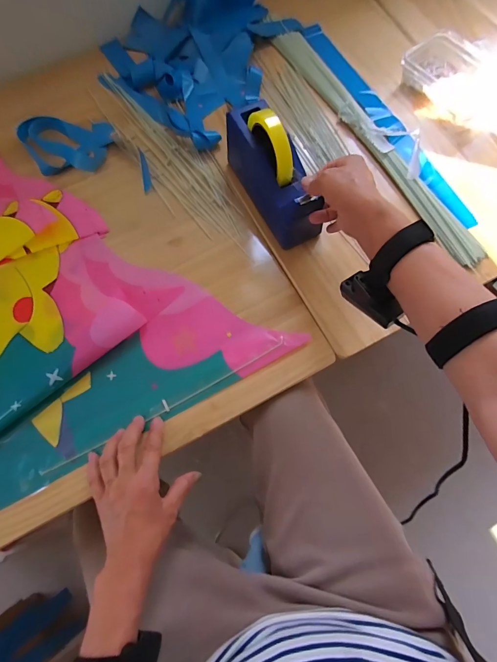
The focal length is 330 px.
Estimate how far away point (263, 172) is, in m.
0.462
